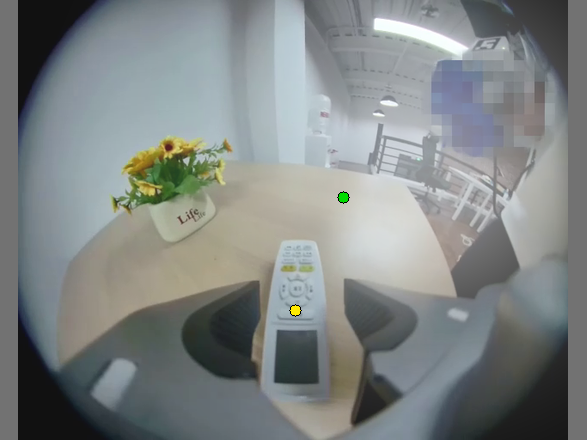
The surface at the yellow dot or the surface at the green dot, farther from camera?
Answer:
The surface at the green dot is the farther one.
